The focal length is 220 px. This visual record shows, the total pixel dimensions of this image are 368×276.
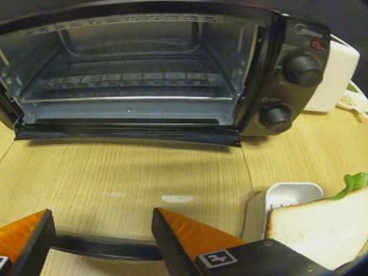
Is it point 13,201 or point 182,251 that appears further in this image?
point 13,201

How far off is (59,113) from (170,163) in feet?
0.538

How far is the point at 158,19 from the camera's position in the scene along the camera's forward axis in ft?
0.449

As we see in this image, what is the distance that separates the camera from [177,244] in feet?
0.341

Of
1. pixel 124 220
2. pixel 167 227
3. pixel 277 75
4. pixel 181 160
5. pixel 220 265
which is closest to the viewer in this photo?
pixel 220 265

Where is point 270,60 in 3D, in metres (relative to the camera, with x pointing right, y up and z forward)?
(0.073, 0.065, 0.156)

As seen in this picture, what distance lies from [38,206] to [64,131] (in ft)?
0.364

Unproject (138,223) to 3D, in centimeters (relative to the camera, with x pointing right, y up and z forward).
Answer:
(-4.0, -9.6, 20.4)

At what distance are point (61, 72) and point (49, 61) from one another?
36 millimetres

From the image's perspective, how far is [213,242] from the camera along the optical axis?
106mm

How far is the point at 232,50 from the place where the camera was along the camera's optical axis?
0.211 meters

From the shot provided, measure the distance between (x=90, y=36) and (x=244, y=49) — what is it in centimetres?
28.3

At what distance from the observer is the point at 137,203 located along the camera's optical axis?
0.217 metres

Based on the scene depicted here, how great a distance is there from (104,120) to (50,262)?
19.7 cm

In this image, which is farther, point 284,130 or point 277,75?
point 284,130

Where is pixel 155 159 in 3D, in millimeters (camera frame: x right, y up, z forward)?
(-32, -28, 255)

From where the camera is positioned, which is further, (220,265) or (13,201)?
(13,201)

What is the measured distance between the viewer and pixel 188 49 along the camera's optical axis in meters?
0.356

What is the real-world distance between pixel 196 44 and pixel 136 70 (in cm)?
11.8

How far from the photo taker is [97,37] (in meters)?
0.333

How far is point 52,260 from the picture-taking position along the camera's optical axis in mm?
165

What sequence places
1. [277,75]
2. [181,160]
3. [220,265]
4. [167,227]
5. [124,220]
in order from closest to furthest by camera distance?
[220,265], [167,227], [277,75], [124,220], [181,160]

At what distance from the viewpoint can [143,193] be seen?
0.743 feet
